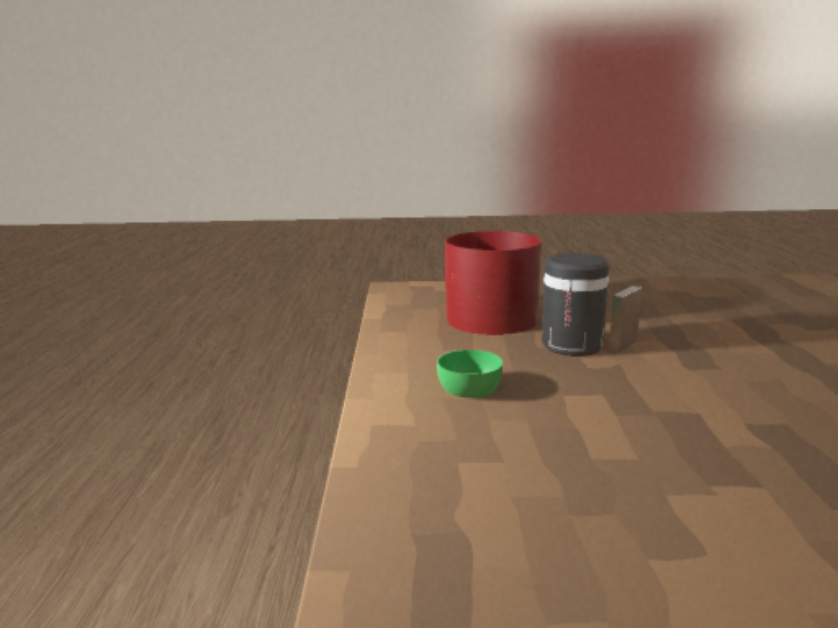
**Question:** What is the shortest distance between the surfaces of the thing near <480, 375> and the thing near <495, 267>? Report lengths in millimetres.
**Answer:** about 130 millimeters

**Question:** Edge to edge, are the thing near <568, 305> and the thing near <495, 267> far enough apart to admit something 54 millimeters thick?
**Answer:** no

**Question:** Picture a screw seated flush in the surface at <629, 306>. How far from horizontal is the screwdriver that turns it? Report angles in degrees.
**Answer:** about 0 deg

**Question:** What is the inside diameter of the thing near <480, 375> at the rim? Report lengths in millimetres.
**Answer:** about 66 millimeters

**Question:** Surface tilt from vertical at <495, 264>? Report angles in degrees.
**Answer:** about 0 deg

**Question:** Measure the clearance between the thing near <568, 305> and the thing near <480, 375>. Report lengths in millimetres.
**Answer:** about 106 millimeters

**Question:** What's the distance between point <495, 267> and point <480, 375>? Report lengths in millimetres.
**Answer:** about 205 millimeters

